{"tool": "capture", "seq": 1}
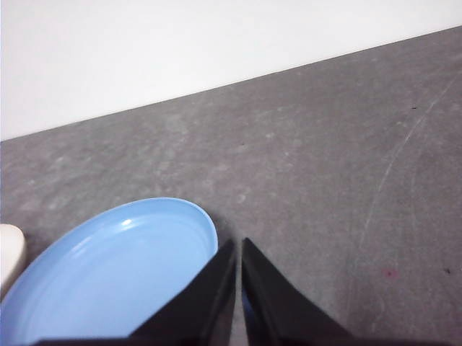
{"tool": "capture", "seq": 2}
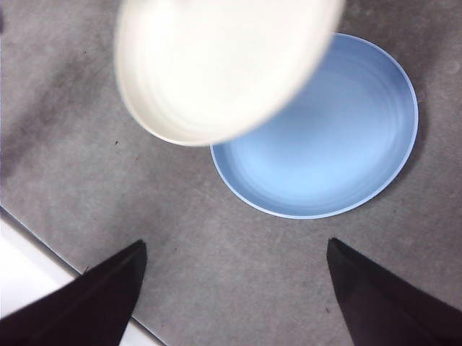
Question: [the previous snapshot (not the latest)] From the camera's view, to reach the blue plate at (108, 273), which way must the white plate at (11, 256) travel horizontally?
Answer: Right.

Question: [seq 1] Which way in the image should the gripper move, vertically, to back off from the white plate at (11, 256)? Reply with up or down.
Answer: Up.

